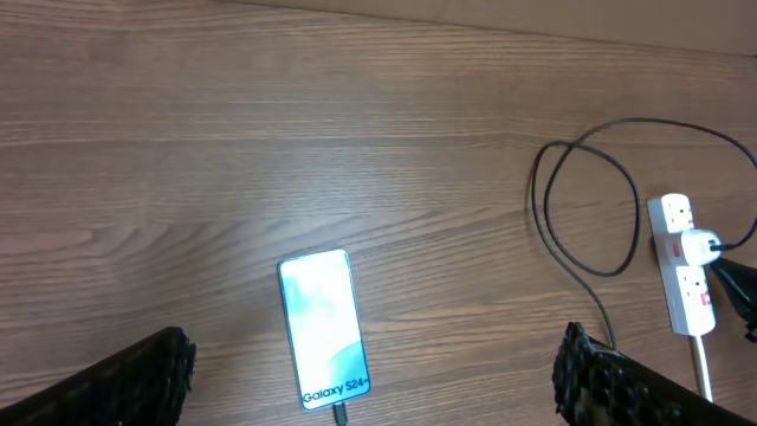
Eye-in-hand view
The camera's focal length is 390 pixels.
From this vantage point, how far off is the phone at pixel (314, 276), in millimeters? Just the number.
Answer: 416
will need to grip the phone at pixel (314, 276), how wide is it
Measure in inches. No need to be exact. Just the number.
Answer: 3
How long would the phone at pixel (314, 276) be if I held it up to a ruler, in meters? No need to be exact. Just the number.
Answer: 0.16
